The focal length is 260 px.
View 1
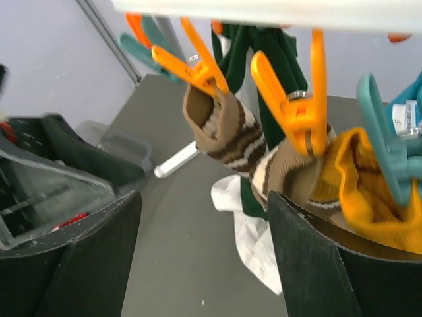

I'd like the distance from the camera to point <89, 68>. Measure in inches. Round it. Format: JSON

{"answer_in": 32}

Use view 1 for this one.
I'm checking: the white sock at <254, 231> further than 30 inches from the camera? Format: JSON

{"answer": false}

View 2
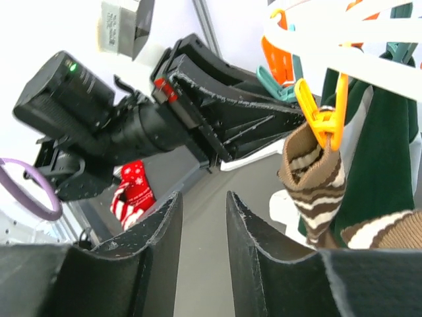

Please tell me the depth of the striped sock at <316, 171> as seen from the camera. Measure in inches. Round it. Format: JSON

{"answer_in": 7}

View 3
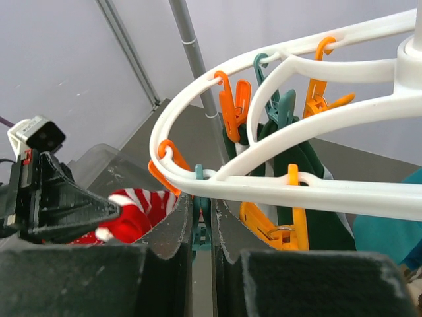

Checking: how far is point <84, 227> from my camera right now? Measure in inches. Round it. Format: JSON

{"answer_in": 11}

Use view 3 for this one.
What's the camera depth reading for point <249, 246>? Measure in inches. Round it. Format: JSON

{"answer_in": 3}

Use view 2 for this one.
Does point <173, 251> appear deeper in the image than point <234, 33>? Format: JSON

{"answer": false}

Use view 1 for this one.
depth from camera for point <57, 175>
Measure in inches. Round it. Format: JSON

{"answer_in": 8}

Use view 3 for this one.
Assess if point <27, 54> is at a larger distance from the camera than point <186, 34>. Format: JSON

{"answer": true}

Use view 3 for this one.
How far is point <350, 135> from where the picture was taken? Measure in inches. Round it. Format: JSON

{"answer_in": 25}

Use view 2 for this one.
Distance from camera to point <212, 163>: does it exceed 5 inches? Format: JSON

{"answer": true}

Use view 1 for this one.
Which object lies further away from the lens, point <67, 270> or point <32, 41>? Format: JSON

{"answer": "point <32, 41>"}

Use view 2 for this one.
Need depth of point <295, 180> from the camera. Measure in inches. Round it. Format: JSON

{"answer_in": 7}

